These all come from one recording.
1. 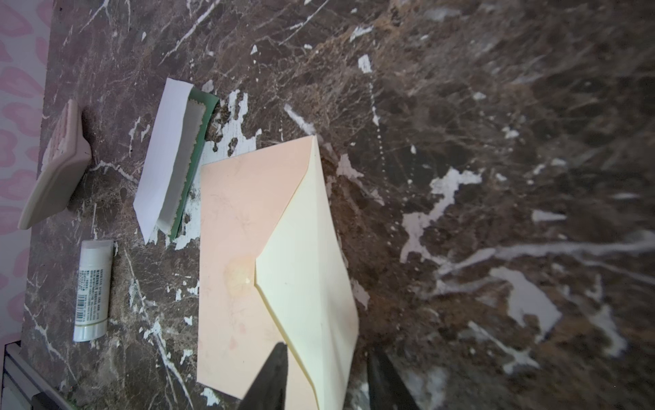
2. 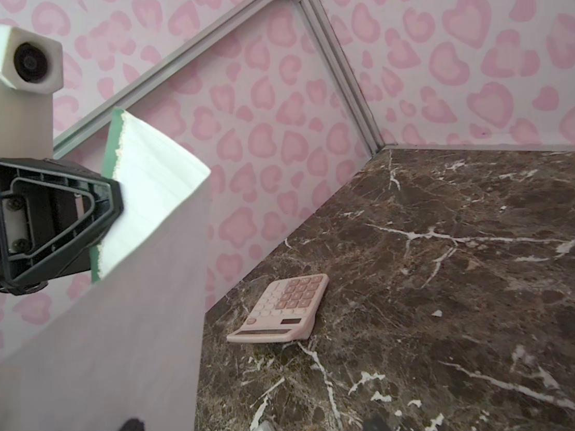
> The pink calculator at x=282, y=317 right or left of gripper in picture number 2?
right
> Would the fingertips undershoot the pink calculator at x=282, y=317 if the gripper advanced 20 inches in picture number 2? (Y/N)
N
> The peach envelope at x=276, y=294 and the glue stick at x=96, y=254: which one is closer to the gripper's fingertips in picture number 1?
peach envelope
